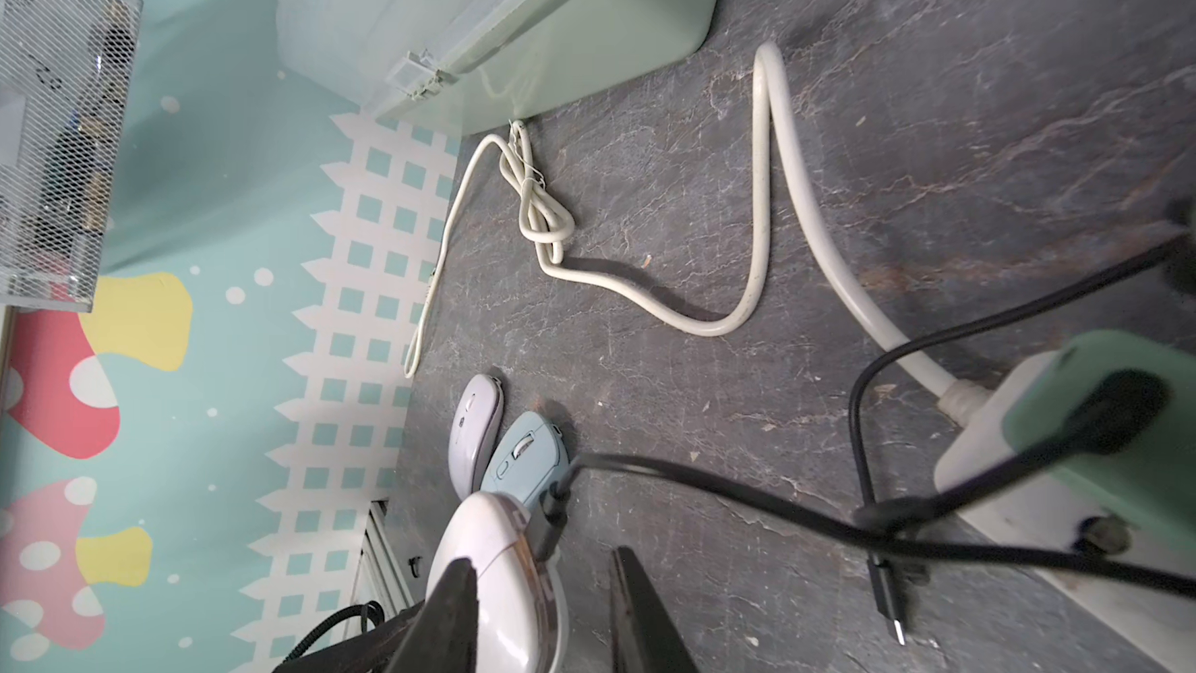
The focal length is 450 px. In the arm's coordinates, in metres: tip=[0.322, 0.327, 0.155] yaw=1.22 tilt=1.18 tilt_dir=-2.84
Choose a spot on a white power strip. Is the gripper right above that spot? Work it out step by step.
White power strip: at (1036, 514)
Going straight down, the gripper lands at: (855, 564)
Gap right in the image ≈ 0.057 m
Gap up in the image ≈ 0.016 m
Image right, in the arm's axes = (cos(yaw), sin(yaw)) = (cos(1.22), sin(1.22)) = (0.344, 0.939)
Image up, in the arm's axes = (-sin(yaw), cos(yaw)) = (-0.939, 0.344)
Move = gap right * image right + gap up * image up = 0.057 * (0.344, 0.939) + 0.016 * (-0.939, 0.344) = (0.005, 0.059) m
New position = tip + move = (0.322, 0.327) + (0.005, 0.059) = (0.327, 0.386) m
Length of the move = sqrt(0.005^2 + 0.059^2) = 0.059 m
Lined up (within 0.02 m)? 0.059 >= 0.02, so no
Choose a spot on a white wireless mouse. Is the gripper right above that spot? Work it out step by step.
White wireless mouse: at (479, 413)
Going straight down, the gripper lands at: (855, 564)
Gap right in the image ≈ -0.267 m
Gap up in the image ≈ 0.095 m
Image right, in the arm's axes = (cos(yaw), sin(yaw)) = (cos(1.22), sin(1.22)) = (0.344, 0.939)
Image up, in the arm's axes = (-sin(yaw), cos(yaw)) = (-0.939, 0.344)
Move = gap right * image right + gap up * image up = -0.267 * (0.344, 0.939) + 0.095 * (-0.939, 0.344) = (-0.181, -0.218) m
New position = tip + move = (0.322, 0.327) + (-0.181, -0.218) = (0.141, 0.109) m
Length of the move = sqrt((-0.181)^2 + (-0.218)^2) = 0.283 m
Lined up (within 0.02 m)? 0.283 >= 0.02, so no
